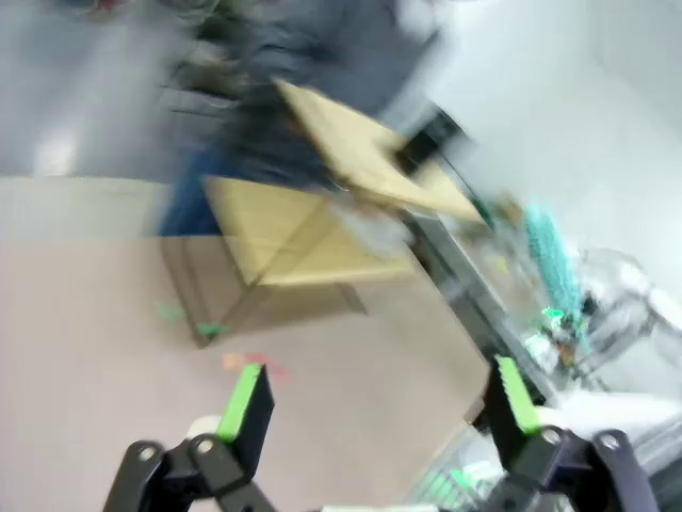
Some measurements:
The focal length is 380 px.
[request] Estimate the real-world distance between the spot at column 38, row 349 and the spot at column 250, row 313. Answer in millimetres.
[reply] 383 millimetres.
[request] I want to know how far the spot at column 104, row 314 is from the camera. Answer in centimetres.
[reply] 49.5 centimetres.
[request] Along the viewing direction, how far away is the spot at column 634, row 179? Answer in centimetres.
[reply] 221.3 centimetres.
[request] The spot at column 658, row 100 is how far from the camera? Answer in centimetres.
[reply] 196.1 centimetres.
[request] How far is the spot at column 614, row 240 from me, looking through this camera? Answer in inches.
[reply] 92.9 inches.
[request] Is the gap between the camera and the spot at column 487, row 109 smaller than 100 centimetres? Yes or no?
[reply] No.
